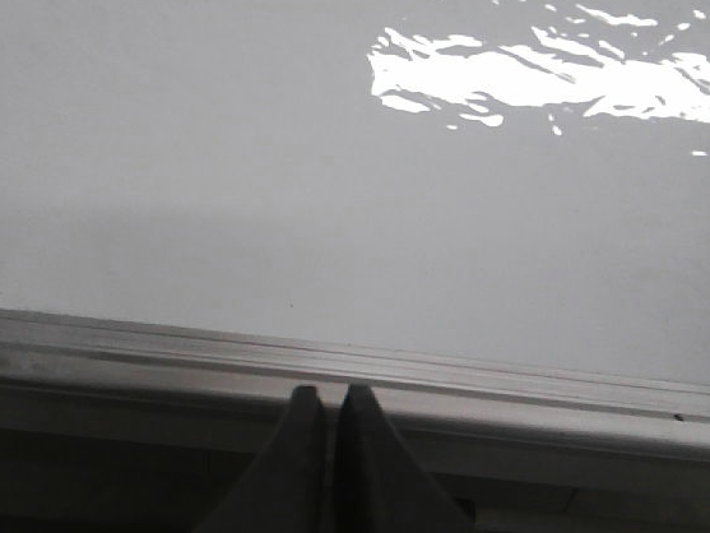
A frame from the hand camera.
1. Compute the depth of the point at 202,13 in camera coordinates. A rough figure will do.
0.19 m
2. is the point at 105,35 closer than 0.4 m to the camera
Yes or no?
Yes
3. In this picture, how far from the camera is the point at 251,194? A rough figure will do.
0.19 m
